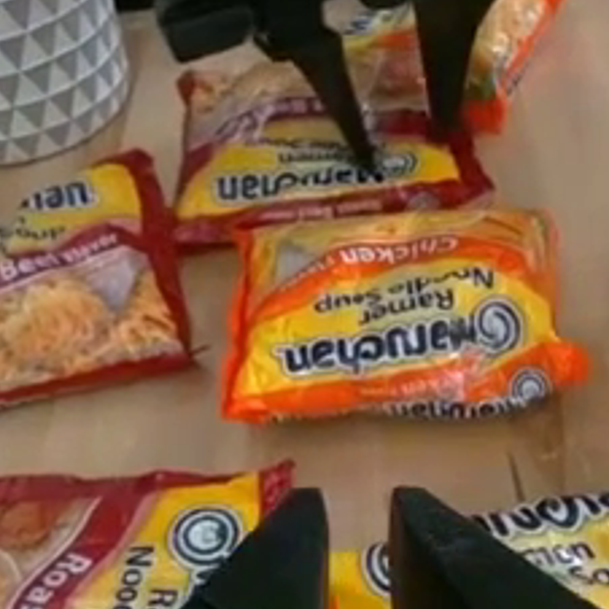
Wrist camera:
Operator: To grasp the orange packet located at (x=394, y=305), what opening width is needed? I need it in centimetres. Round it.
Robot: 12 cm
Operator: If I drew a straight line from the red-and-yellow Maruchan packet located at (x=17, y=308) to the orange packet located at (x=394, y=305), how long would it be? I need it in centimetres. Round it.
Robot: 15 cm
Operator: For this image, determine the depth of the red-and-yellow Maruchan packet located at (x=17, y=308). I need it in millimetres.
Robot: 346 mm
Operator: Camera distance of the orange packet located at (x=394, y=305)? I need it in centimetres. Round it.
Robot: 31 cm
